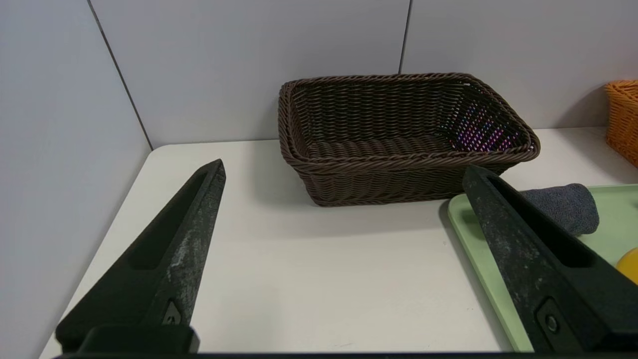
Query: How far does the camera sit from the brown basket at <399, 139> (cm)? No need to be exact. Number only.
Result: 52
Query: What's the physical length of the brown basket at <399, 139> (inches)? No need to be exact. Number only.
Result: 12
